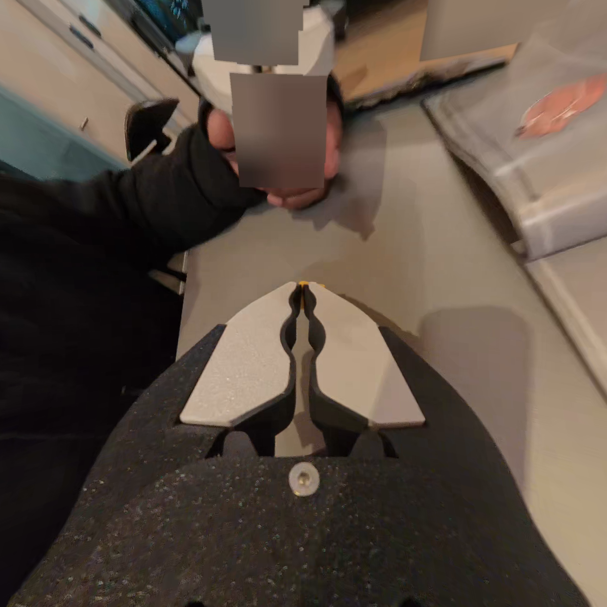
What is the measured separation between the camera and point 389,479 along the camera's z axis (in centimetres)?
5.0

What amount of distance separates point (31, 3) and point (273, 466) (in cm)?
348.0

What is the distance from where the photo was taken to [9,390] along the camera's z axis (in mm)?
191

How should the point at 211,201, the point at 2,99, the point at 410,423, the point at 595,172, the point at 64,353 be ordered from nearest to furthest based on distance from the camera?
the point at 410,423 → the point at 595,172 → the point at 64,353 → the point at 211,201 → the point at 2,99

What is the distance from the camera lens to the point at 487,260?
14.0 centimetres

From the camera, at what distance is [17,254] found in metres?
0.24

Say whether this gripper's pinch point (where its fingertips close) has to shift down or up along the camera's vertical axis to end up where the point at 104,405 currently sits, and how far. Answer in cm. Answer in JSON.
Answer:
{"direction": "down", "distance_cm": 10.1}

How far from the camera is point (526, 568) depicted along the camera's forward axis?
4.0 centimetres

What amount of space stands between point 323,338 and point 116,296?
294 millimetres

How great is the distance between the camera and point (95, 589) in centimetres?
3.7

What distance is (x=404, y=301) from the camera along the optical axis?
0.16m

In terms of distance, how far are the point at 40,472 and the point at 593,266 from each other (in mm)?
351

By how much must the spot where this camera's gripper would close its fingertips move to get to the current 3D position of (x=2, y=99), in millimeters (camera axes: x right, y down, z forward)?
(-1863, -1254, 1430)

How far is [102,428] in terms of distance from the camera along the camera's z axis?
0.22 meters

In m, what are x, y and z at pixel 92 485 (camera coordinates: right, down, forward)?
(-0.043, 0.037, 0.052)

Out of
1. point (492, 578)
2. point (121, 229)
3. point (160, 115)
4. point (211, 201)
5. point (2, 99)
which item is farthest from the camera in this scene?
point (2, 99)

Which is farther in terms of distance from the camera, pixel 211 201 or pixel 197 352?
pixel 211 201

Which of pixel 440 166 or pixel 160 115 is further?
pixel 160 115

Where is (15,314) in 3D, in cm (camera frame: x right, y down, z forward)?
(-24.6, 0.9, 21.7)

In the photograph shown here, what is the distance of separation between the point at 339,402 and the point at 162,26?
182.7cm

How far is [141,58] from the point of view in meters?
2.57

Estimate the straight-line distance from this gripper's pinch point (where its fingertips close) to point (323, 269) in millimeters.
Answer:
68

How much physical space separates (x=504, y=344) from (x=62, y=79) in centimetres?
309.2

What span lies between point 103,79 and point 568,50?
10.822ft

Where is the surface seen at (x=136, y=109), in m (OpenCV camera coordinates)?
(-0.237, -0.275, 0.362)

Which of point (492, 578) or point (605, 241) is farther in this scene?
point (605, 241)

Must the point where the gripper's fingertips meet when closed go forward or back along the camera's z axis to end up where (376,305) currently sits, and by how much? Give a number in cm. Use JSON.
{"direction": "forward", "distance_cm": 2.6}
